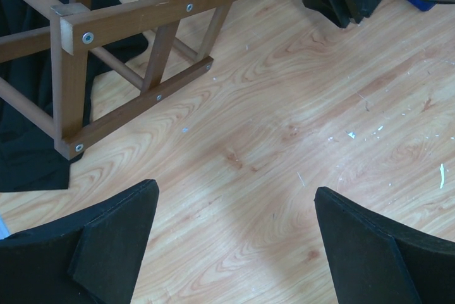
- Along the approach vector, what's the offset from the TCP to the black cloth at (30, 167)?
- about 0.138m
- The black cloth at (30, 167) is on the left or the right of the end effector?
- left
